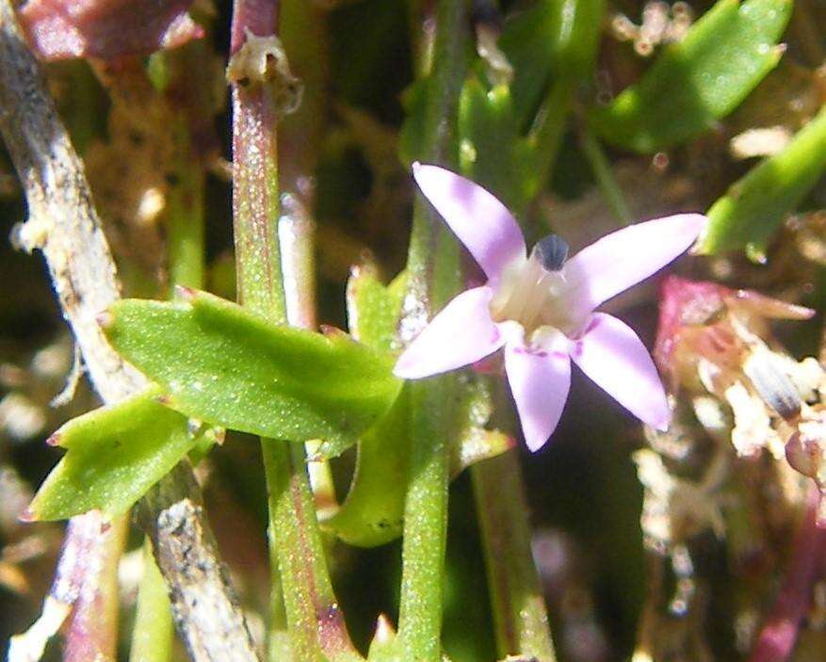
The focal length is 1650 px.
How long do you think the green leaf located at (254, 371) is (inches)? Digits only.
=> 0.4
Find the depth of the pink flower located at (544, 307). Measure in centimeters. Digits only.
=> 5.9
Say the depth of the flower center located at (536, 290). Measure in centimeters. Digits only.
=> 5.9
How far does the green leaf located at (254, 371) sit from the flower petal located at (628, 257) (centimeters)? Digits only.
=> 1.3
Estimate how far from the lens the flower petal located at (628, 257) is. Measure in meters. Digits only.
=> 0.057
